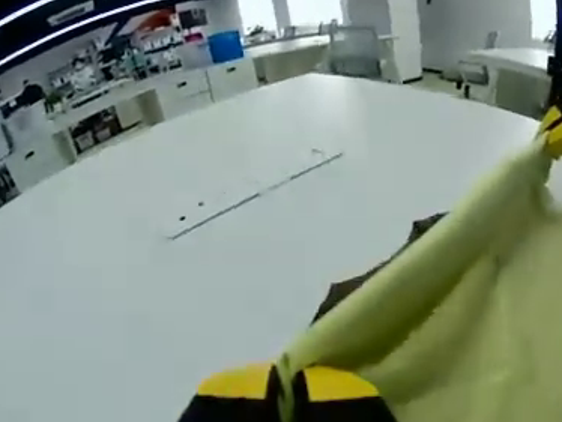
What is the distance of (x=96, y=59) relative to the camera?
4.85m

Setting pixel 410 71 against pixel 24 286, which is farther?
pixel 410 71

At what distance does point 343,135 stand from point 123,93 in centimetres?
234.2

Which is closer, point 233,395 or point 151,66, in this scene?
point 233,395

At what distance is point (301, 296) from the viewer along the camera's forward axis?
258 mm

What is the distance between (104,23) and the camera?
465.5 centimetres

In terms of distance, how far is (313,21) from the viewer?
492.8 centimetres

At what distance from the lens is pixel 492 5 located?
2.90 m

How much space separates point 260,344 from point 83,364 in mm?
171

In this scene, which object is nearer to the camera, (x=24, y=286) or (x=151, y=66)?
(x=24, y=286)

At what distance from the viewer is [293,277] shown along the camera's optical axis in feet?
0.92

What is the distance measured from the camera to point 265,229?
0.35m

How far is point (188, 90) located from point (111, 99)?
0.65 meters

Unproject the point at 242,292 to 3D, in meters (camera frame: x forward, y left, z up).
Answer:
(0.274, 0.034, -0.072)

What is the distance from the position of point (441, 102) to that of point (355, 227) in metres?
0.50

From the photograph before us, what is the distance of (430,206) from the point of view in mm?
329

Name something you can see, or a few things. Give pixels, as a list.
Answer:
- yellow garment (496, 317)

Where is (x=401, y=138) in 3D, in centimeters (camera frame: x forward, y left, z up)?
(49.5, -20.1, 12.3)
